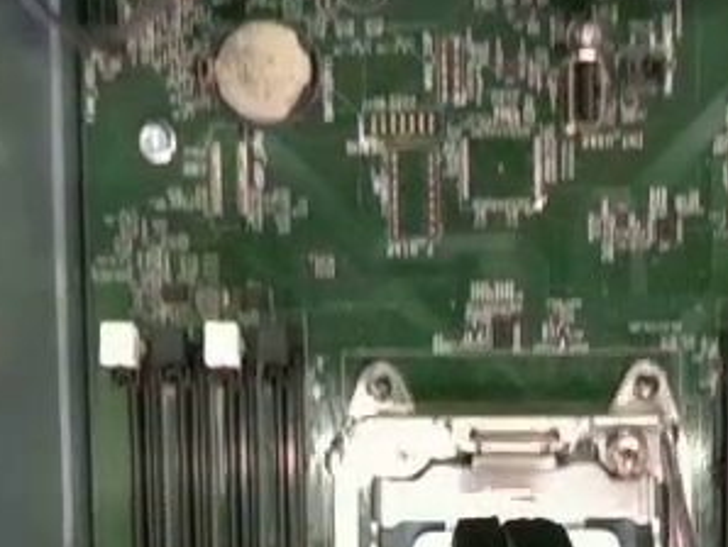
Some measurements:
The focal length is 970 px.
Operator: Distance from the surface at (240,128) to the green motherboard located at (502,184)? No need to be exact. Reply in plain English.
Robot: Estimated: 56 millimetres.
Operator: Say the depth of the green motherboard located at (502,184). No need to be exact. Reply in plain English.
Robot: The camera is 201 millimetres from the green motherboard located at (502,184).
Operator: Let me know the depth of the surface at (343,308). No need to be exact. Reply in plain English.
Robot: The camera is 207 millimetres from the surface at (343,308).
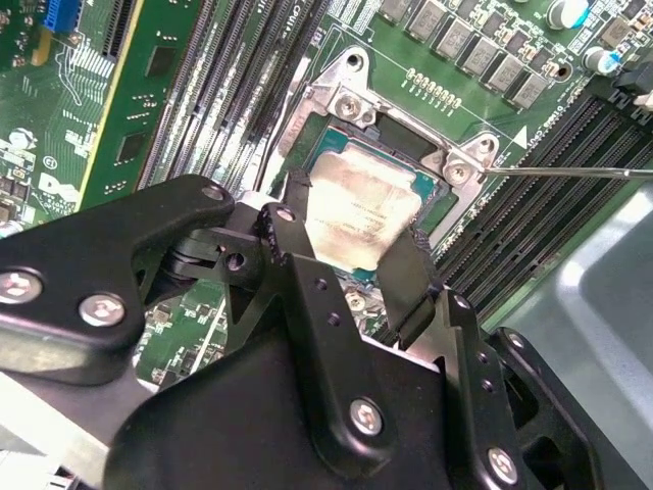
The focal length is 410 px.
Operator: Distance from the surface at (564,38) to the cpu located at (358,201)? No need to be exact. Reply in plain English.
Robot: Estimated: 85 millimetres.
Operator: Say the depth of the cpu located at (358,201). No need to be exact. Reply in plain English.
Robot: The camera is 150 millimetres from the cpu located at (358,201).
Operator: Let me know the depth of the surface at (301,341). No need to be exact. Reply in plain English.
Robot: The camera is 73 millimetres from the surface at (301,341).
